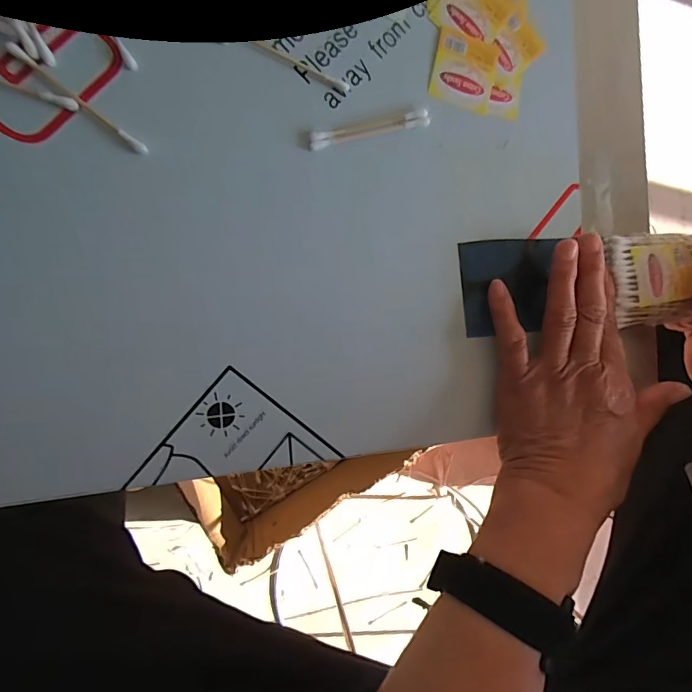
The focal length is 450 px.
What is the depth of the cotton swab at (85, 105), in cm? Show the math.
Endpoints: (6, 44), (146, 154)
Actual span ≈ 8.8 cm
Apparent span = √((146 − 6)² + (154 − 44)²) = 178 px
Distance = focal length × actual span ÷ apparent span = 450 × 8.8 ÷ 178 = 22.2 cm
